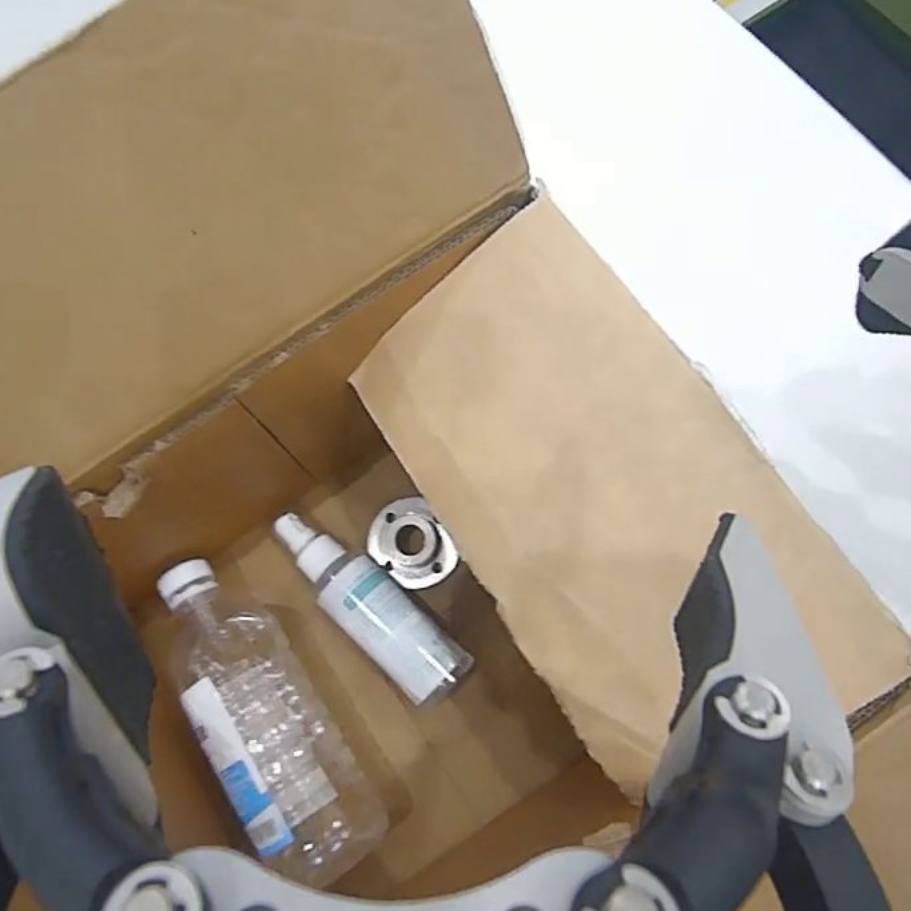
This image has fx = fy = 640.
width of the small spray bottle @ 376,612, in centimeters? Best guess: 4.0 cm.
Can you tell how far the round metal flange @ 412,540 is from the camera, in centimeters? 39.5 cm.
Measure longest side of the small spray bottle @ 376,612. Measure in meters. Probably 0.146 m.
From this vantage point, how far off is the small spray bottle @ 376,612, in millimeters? Around 356 mm.
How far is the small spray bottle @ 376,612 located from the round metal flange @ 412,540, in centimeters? 5.8 cm or so.
